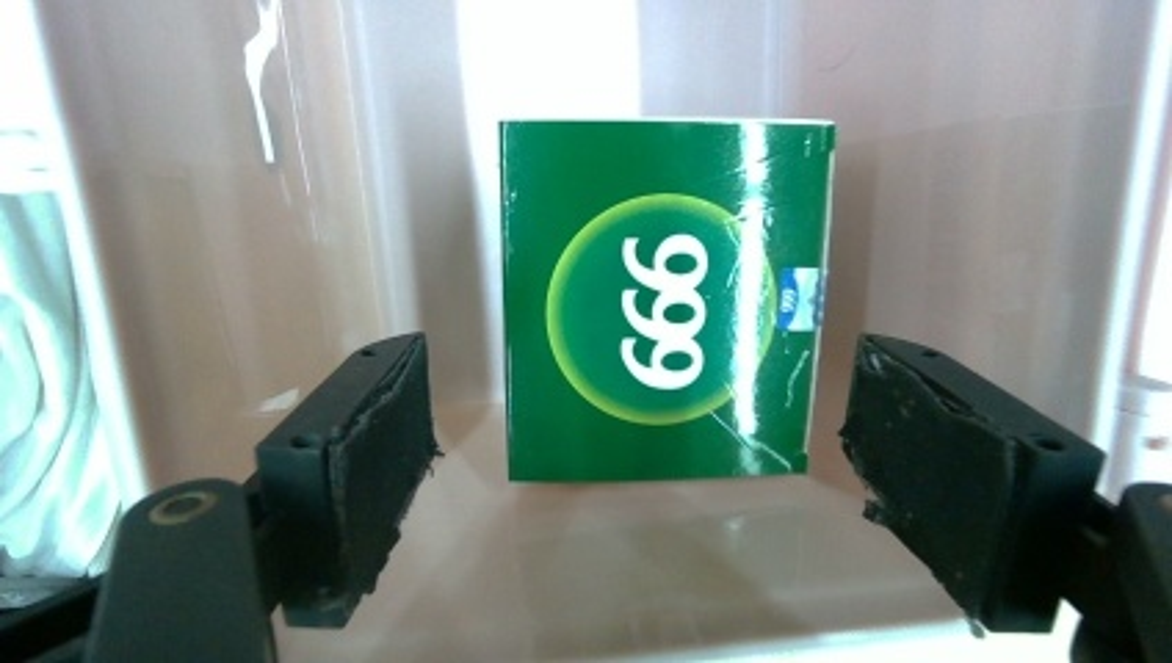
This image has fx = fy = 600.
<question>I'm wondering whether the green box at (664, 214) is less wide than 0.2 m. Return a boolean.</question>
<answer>True</answer>
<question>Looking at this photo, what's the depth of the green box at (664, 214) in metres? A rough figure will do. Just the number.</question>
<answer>0.13</answer>
